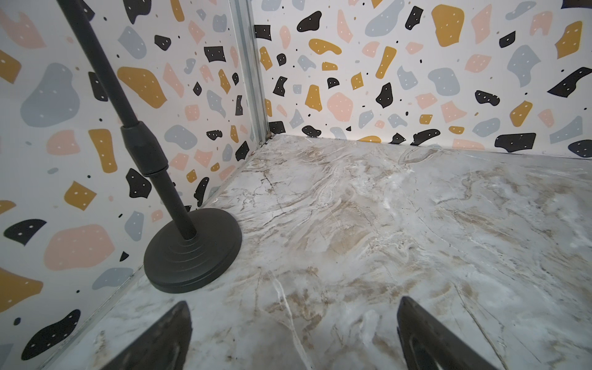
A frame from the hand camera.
Prompt: How much further along its pointing direction must the tool tip go to reach the level of the black stand near (x=192, y=253)?
Options: 119 mm | 210 mm
Response: 119 mm

Prompt: What is the lateral distance, with direction, from the gripper tips to the black stand near (x=192, y=253)?
Options: 114 mm right | 114 mm left
Response: 114 mm left

